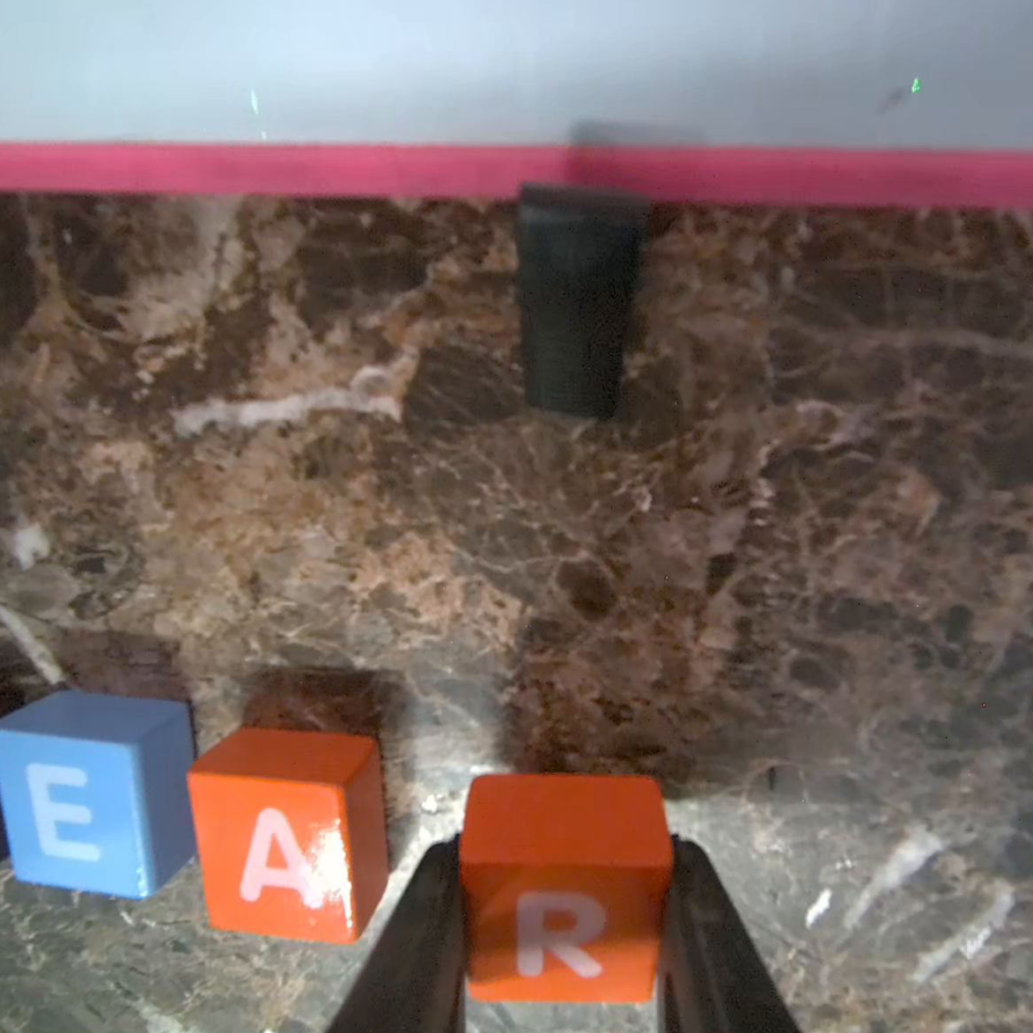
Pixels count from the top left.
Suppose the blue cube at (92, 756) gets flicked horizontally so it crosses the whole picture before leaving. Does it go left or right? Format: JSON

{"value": "right"}

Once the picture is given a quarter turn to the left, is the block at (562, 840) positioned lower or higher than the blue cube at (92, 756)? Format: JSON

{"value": "higher"}

